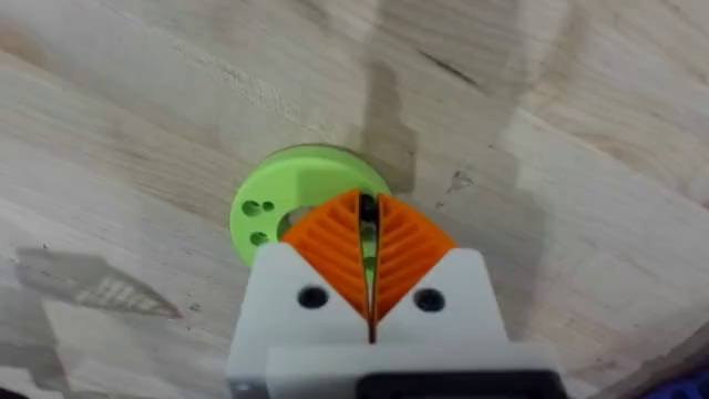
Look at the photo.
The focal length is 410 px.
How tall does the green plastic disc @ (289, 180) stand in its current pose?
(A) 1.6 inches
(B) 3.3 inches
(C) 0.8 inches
(C) 0.8 inches

